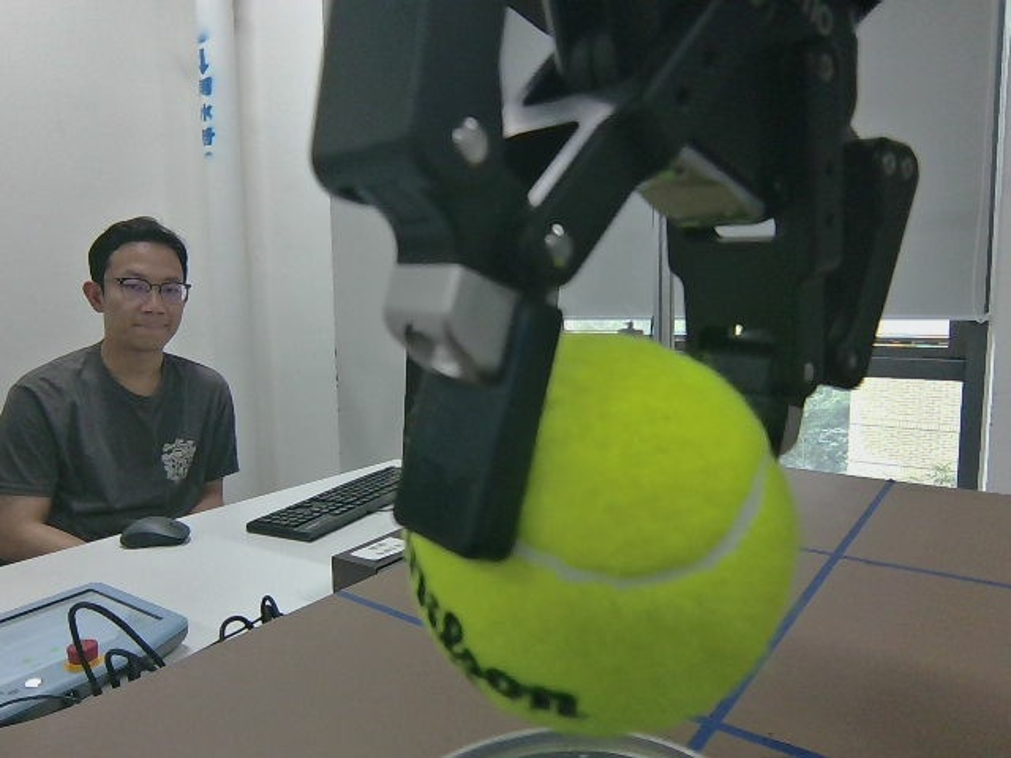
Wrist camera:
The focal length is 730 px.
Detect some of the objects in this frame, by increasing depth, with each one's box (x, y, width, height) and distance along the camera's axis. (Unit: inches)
- black box: [332, 529, 72, 63], 36.6 in
- black computer mouse: [120, 516, 70, 32], 46.6 in
- black keyboard: [246, 466, 155, 76], 52.8 in

